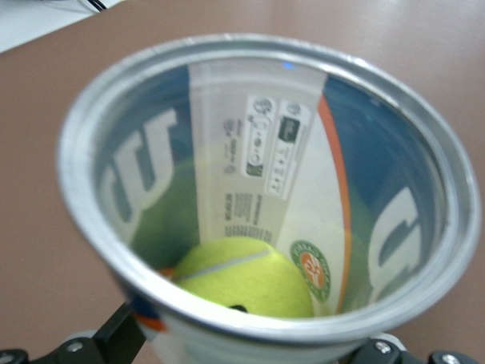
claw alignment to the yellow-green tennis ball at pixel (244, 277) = 0.2 centimeters to the right / 1.2 centimeters up
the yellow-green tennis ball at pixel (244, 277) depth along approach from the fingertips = 2.3 centimeters
